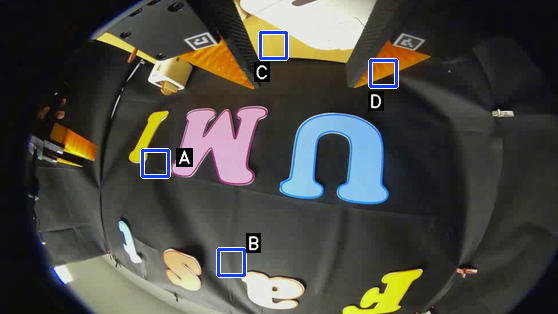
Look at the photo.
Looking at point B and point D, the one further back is point B.
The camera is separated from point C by 62.8 cm.
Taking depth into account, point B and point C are 95.4 cm apart.
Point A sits 64.0 cm from the camera.
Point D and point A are 80.2 cm apart.
